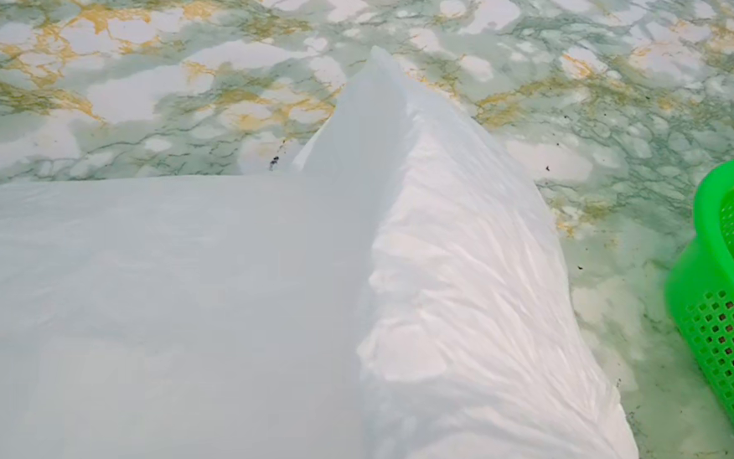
[request] Using depth, how far is pixel (589, 28) from pixel (678, 60) (centimeters)? A rough figure will do.
[reply] 10
[request] Depth comparison between pixel (589, 28) and pixel (664, 277): which is farther?
[reply] pixel (589, 28)
[request] Seen from the camera, which is farther off, pixel (221, 140) or pixel (678, 60)?
[reply] pixel (678, 60)
[request] Between pixel (729, 314) and pixel (64, 11), what's closest to the camera?
[reply] pixel (729, 314)
[request] Where along the depth axis is pixel (470, 378), counting from the camera (centimeters)? A rough figure will do.
[reply] 11
[request] Not the pixel distance, the real one: how far is pixel (64, 11) from pixel (729, 314) (centimeters)? A rough figure will do.
[reply] 53
